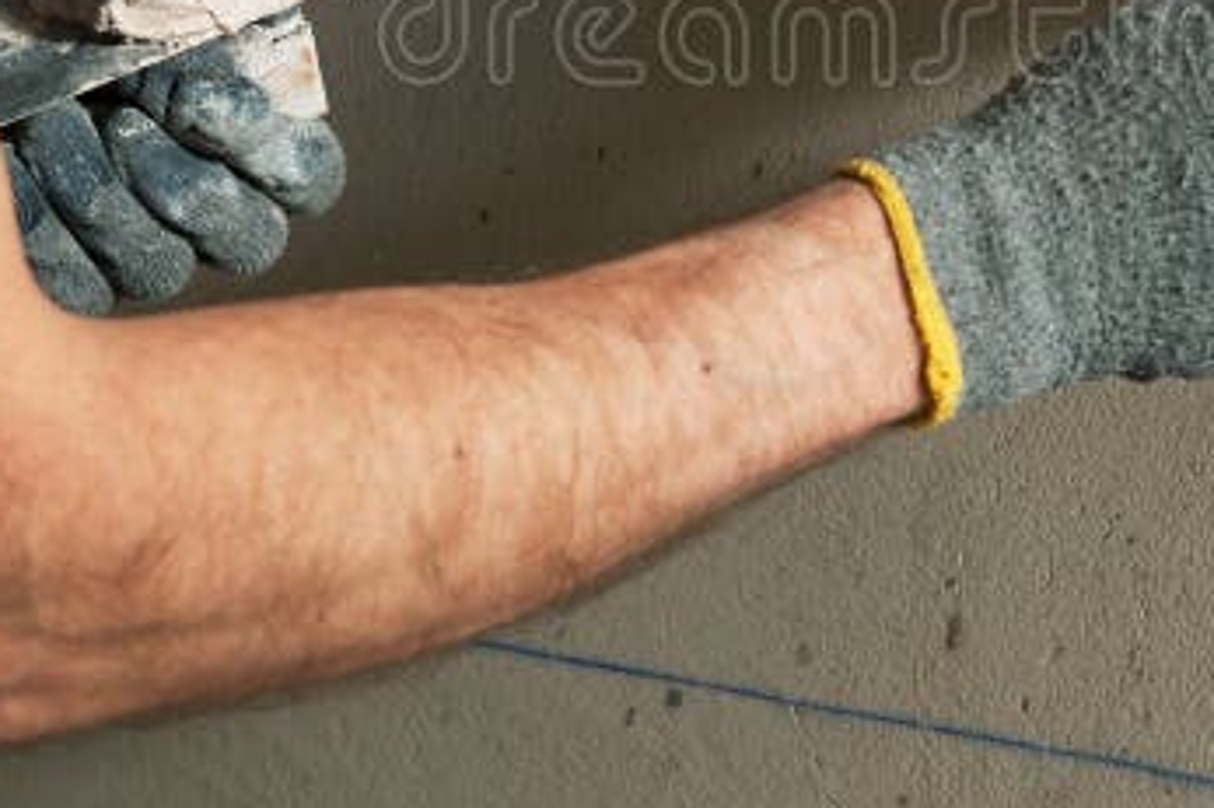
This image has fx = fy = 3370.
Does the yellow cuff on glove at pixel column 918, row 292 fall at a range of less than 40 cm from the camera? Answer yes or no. No
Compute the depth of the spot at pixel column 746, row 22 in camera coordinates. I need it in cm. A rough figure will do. 105 cm
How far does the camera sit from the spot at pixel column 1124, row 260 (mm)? 839 mm
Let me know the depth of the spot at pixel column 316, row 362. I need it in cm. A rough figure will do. 76 cm
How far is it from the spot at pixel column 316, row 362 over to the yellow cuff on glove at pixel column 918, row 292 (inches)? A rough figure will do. 6 in
